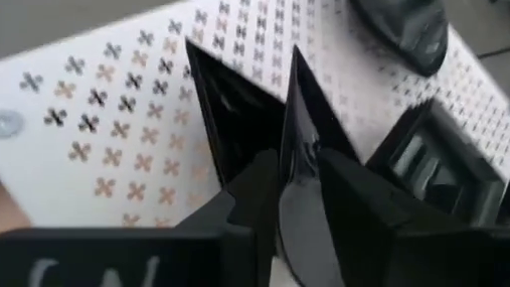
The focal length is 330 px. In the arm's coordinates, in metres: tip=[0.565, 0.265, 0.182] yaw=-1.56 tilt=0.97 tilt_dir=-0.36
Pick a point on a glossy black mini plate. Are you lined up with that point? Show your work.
Glossy black mini plate: pixel (301, 142)
Going straight down, the gripper lands at: (301, 166)
Gap right in the image ≈ -0.001 m
Gap up in the image ≈ 0.008 m
Image right, in the arm's axes = (cos(yaw), sin(yaw)) = (cos(-1.56), sin(-1.56)) = (0.011, -1.000)
Image up, in the arm's axes = (-sin(yaw), cos(yaw)) = (1.000, 0.011)
Move = gap right · image right + gap up · image up = -0.001 · (0.011, -1.000) + 0.008 · (1.000, 0.011) = (0.008, 0.001) m
Goal = tip + move = (0.565, 0.265) + (0.008, 0.001) = (0.573, 0.266) m
Length of the move = √(0.008² + 0.001²) = 0.008 m
Lined up (within 0.02 m)? 0.008 < 0.02, so yes
